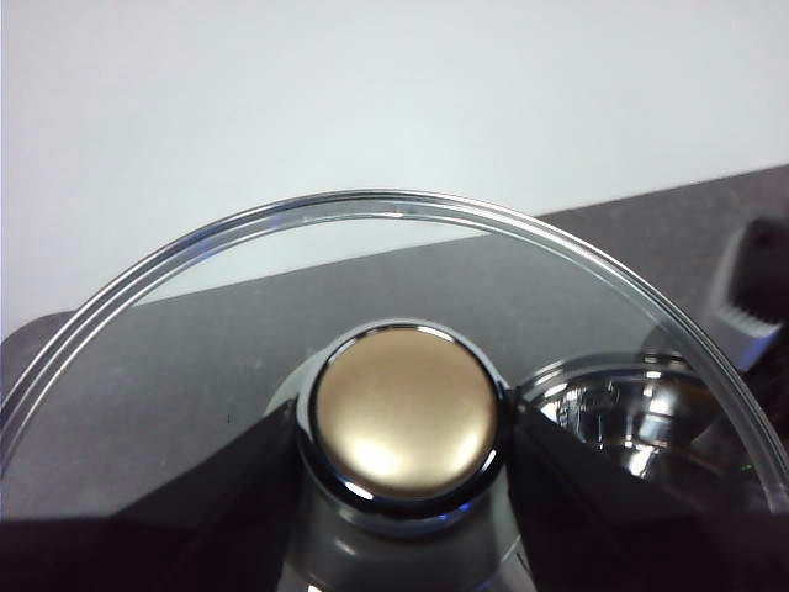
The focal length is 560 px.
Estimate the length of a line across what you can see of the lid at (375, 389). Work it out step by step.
Actual span: about 20.3 cm
Edges: (9, 389), (746, 389)
Apparent span = 746 - 9 = 737 px
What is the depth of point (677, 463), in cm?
43.9
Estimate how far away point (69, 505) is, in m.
0.561
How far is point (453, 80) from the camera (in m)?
0.755
